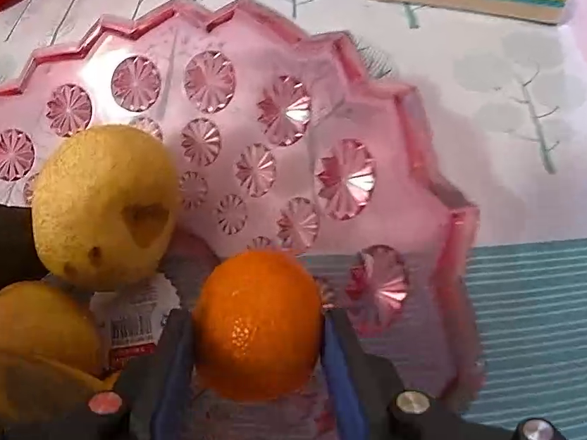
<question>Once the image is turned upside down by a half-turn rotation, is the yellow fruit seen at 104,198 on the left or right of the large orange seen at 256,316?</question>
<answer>right</answer>
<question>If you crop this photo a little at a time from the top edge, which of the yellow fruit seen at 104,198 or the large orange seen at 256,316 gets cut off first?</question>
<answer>the yellow fruit</answer>
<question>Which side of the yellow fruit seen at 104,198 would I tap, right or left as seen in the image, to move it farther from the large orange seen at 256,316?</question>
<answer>right</answer>
